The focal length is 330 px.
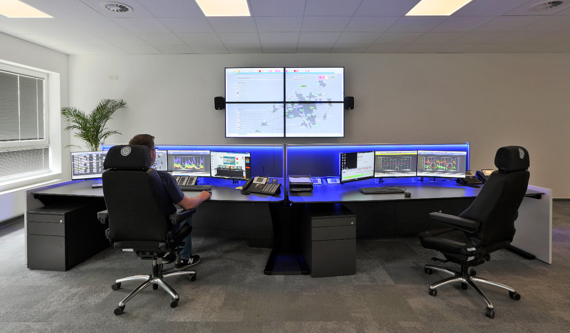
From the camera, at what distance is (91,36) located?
4273 millimetres

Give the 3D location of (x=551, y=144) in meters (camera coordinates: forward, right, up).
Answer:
(5.39, 4.32, 0.36)

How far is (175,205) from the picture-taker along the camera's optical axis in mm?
2973

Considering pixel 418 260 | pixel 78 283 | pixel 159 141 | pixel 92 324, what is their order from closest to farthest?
pixel 92 324, pixel 78 283, pixel 418 260, pixel 159 141

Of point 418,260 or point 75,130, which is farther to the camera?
point 75,130

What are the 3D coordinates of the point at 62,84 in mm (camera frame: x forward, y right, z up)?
(5176, -3461, 1277)

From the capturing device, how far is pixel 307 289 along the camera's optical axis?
8.55 feet

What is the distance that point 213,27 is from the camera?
3969 mm

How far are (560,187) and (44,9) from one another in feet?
24.7

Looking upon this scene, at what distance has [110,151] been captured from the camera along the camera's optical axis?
2178 mm

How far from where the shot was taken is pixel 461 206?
3.95 meters

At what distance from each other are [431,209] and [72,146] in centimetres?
538

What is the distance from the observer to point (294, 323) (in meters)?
2.14

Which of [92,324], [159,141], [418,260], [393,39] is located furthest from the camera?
[159,141]

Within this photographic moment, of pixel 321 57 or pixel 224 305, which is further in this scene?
pixel 321 57

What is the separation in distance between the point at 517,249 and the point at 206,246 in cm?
322

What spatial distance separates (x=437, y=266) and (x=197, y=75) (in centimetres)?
425

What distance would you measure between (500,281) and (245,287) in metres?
2.09

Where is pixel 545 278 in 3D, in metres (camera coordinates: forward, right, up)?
(2.79, 2.18, -0.94)

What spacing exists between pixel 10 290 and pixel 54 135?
11.0 ft

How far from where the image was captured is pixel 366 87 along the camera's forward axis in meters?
5.21

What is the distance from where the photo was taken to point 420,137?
528 centimetres

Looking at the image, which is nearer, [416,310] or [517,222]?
[416,310]
